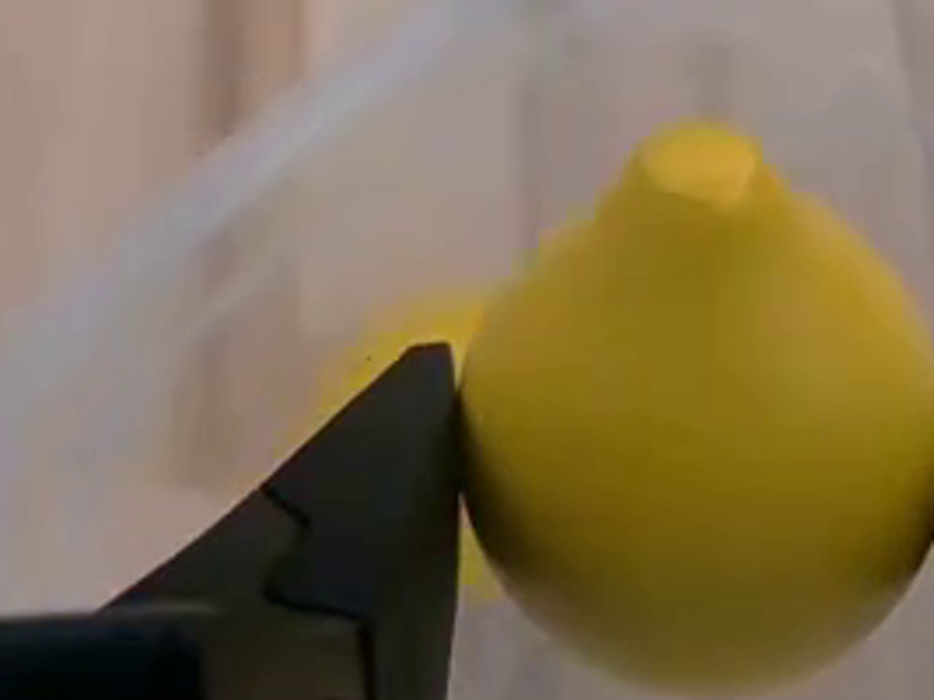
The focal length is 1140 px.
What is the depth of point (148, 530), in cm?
19.7
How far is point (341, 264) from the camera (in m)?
0.206
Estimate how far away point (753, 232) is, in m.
0.081
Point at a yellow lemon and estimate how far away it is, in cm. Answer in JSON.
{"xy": [708, 421], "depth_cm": 8.2}
